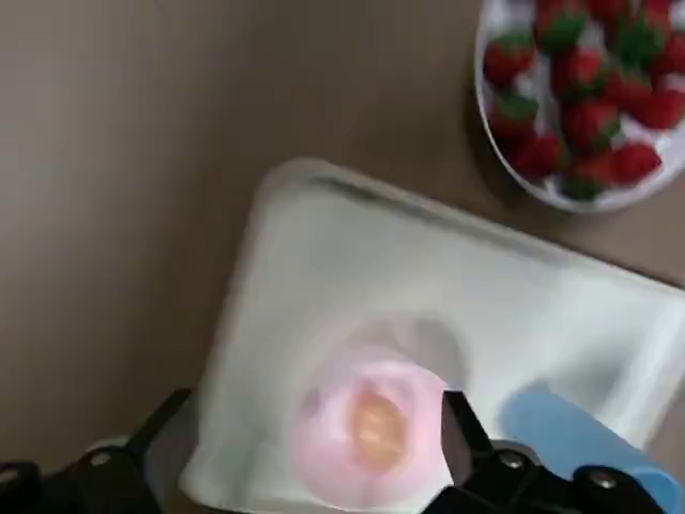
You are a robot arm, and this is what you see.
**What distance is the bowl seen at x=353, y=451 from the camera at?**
310 millimeters

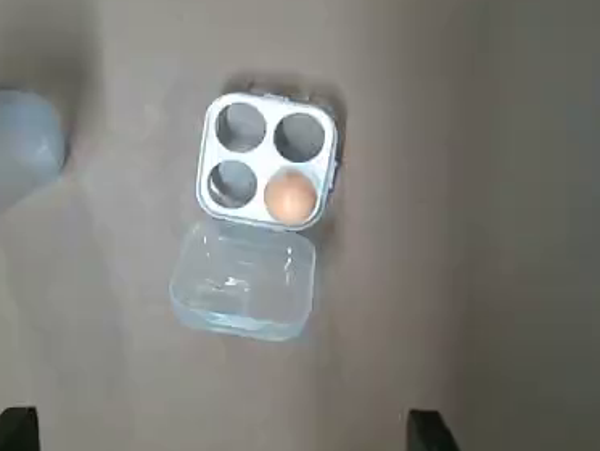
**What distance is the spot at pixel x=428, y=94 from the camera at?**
511 millimeters

